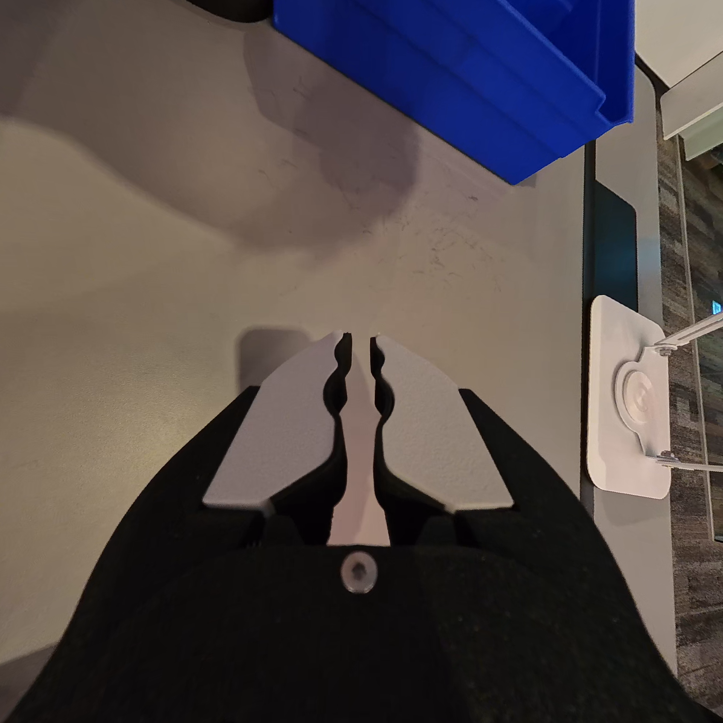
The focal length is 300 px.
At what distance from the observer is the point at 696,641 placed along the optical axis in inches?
63.46

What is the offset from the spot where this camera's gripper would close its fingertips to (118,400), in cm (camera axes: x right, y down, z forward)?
(-13.5, 3.2, 2.7)

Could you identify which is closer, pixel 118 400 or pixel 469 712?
pixel 469 712

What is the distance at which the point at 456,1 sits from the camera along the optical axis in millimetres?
193

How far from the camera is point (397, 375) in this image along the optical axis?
99 millimetres

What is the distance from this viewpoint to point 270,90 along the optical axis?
0.23 meters

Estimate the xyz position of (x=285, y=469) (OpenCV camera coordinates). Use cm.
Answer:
(-1.7, 2.4, 6.9)

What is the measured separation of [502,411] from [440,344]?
9.1 cm

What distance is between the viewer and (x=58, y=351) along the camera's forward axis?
0.531 ft

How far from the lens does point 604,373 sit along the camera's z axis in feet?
1.15

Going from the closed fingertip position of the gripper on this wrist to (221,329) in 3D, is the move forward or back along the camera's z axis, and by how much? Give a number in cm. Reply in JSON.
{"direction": "forward", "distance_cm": 5.3}

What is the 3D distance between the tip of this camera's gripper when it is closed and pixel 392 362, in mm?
41

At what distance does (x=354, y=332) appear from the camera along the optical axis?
23.4 centimetres

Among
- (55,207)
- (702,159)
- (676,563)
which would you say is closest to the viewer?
(55,207)

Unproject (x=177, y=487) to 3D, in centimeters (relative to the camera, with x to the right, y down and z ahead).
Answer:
(-3.9, 2.7, 6.5)

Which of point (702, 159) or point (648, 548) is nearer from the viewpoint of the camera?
point (648, 548)

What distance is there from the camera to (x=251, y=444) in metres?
0.07

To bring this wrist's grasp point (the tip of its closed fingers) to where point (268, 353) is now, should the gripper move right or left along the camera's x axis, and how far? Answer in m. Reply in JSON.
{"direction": "left", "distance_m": 0.063}

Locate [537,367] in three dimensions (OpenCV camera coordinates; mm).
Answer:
(182, 6, 312)

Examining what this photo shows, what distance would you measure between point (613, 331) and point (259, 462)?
0.45 metres

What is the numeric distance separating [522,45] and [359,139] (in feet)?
0.41

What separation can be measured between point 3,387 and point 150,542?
0.17 m

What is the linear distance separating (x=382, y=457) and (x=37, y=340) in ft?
0.65

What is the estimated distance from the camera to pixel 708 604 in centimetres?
170.6

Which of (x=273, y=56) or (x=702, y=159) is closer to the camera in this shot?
(x=273, y=56)

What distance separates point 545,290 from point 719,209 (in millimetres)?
3852

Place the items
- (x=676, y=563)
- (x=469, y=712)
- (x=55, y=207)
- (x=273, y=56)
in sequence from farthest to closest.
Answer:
1. (x=676, y=563)
2. (x=273, y=56)
3. (x=55, y=207)
4. (x=469, y=712)
